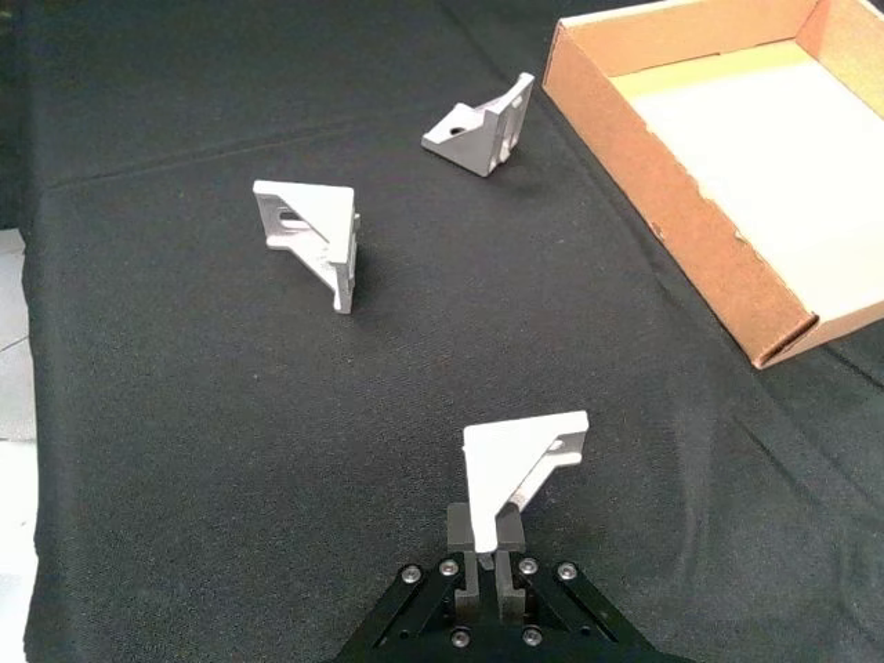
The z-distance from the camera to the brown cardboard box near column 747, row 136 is 12.3 inches.
